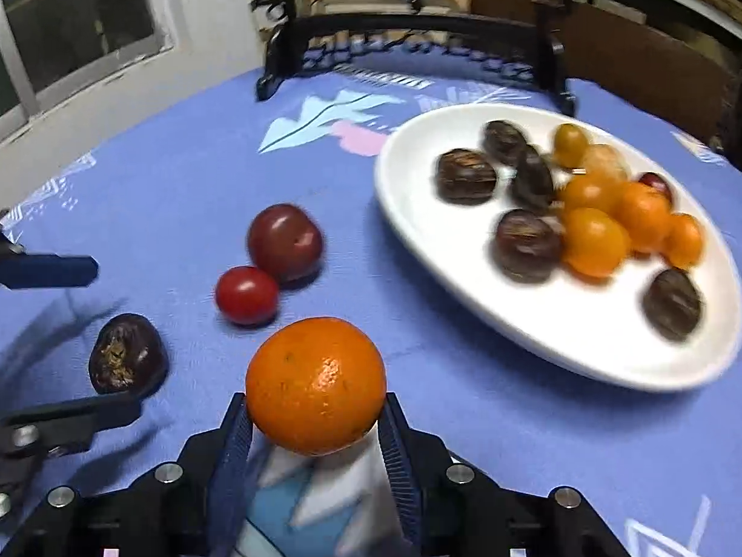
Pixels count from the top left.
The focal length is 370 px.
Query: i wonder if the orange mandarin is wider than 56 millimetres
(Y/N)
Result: N.
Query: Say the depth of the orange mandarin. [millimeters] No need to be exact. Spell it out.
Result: One hundred one millimetres.
